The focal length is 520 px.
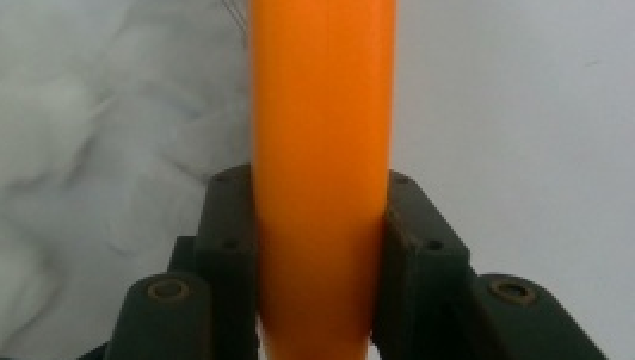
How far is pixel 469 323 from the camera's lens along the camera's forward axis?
2.87 inches

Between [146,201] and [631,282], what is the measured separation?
15.7 centimetres

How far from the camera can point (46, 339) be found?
0.446ft

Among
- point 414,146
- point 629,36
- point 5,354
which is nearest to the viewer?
point 5,354

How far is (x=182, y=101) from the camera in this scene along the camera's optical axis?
5.82 inches

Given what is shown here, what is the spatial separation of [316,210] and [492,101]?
10.6 centimetres

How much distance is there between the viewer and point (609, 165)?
0.589 ft

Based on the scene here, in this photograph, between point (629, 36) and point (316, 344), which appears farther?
point (629, 36)

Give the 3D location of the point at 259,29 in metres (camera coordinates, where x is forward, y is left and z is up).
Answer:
(0.079, 0.009, 0.023)

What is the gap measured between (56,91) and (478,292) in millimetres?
122

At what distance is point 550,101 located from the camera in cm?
17.5

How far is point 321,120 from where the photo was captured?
81 millimetres

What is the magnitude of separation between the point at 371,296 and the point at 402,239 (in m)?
0.015

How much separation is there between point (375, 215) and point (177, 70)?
8.7cm

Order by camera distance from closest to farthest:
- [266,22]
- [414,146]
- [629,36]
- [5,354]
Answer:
1. [266,22]
2. [5,354]
3. [414,146]
4. [629,36]

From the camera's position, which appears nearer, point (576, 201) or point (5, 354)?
point (5, 354)

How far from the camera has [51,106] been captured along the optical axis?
13.8 centimetres

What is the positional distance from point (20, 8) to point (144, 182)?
0.198 ft

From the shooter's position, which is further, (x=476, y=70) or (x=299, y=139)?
(x=476, y=70)

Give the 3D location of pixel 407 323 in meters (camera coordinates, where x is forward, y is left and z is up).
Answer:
(0.079, -0.013, -0.021)

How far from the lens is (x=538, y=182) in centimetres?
17.3

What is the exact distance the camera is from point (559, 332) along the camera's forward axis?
66mm

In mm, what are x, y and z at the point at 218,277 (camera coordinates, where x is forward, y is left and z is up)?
(75, 15, -14)
